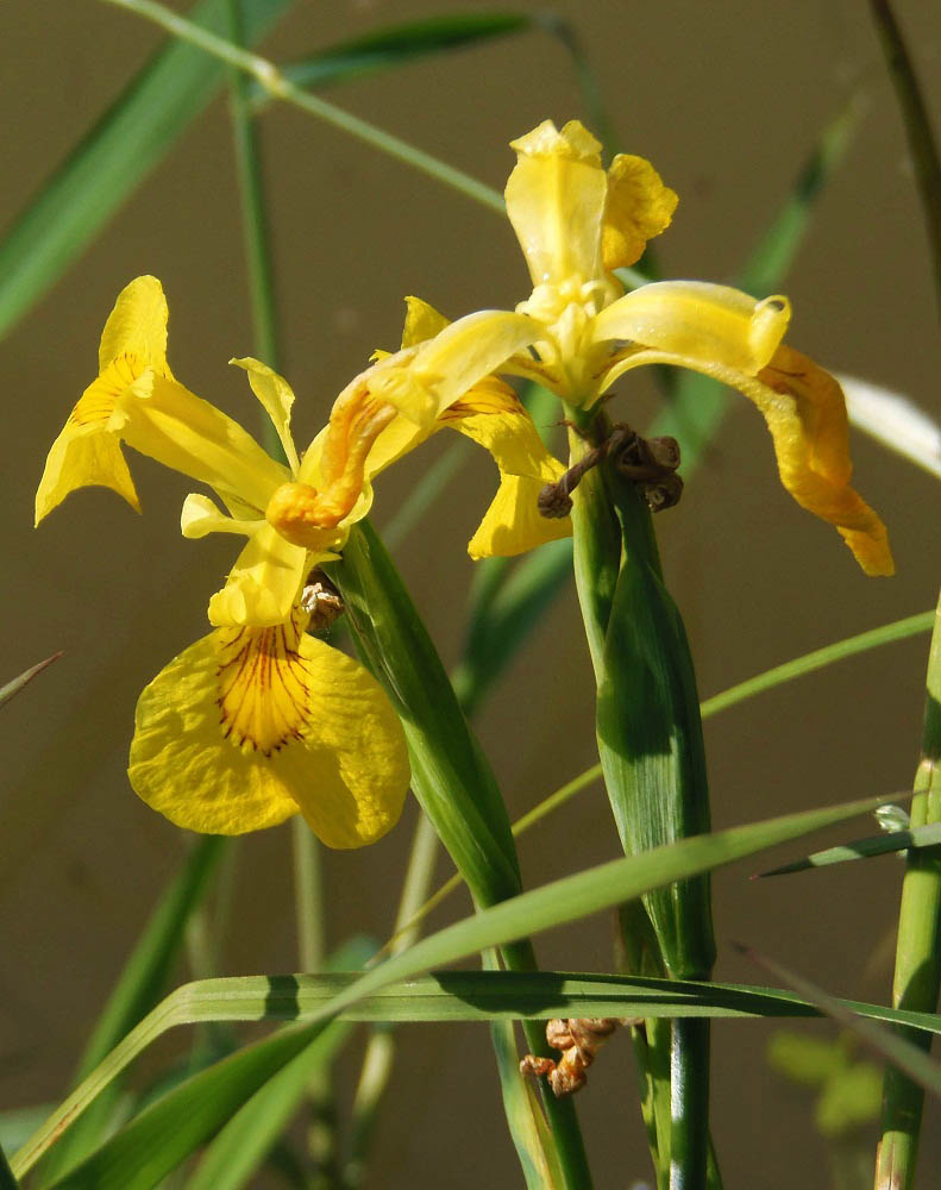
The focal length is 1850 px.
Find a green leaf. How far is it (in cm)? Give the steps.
Position in the image: (456, 949)
Edge pixels: (20, 1156), (870, 806)
Apparent size = √((870 - 20)² + (1156 - 806)²) = 919 px
Physical size ≈ 15.5 cm
Depth = focal length · physical size / apparent size = 1850 · 15.5 / 919 = 31.2 cm
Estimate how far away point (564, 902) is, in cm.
31.0
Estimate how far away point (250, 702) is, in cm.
38.2
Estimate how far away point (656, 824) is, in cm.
36.5
